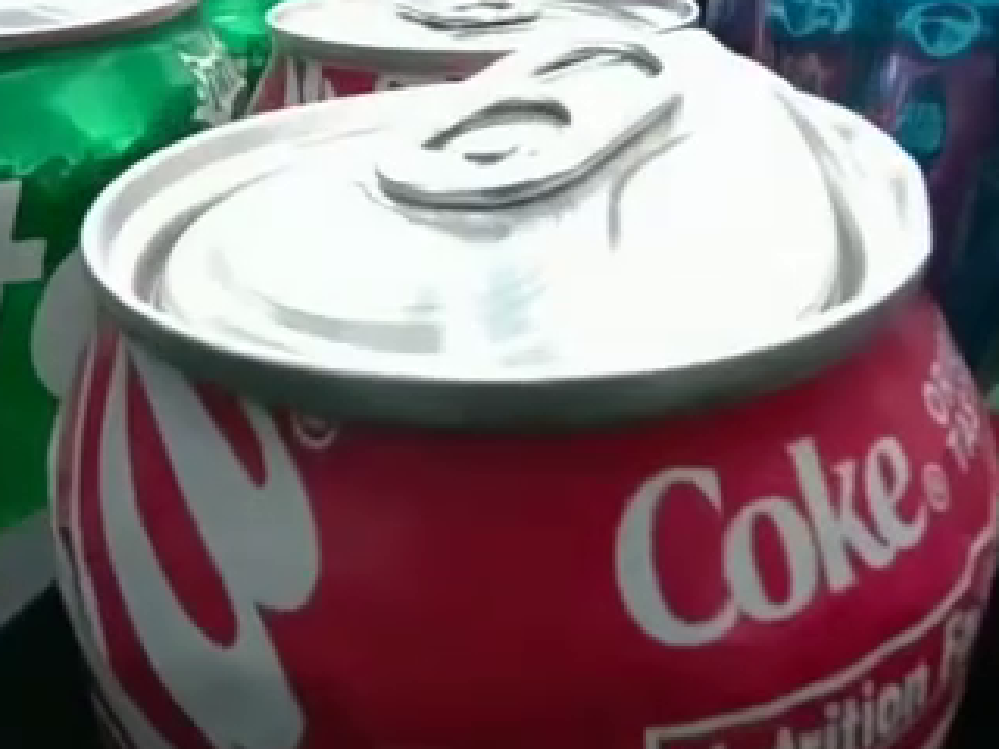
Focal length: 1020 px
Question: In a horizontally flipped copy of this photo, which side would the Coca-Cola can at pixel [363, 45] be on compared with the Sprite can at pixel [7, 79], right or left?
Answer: left

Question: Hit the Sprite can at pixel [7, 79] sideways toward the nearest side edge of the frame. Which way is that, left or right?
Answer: left

